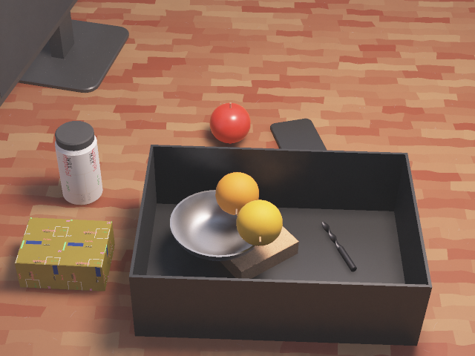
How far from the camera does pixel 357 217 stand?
132.4 cm

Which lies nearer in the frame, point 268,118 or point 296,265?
point 296,265

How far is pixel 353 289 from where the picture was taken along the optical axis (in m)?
1.074

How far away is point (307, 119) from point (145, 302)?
20.88 inches

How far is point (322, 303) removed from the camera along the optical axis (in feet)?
3.591

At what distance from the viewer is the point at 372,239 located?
4.232 ft

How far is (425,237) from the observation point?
129.8 centimetres

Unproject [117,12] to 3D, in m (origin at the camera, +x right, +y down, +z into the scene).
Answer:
(-0.248, -0.343, 1.766)

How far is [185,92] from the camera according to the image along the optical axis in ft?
5.129

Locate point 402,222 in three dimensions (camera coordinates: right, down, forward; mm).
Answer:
(244, 65, 1260)

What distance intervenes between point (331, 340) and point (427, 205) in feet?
1.057

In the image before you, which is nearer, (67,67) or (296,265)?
(296,265)

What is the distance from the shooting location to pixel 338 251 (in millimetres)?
1264

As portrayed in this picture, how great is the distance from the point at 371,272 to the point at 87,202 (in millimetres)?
449

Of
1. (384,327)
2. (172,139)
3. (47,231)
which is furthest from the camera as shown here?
(172,139)

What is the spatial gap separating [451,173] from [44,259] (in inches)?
26.43

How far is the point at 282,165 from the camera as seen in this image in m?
1.278
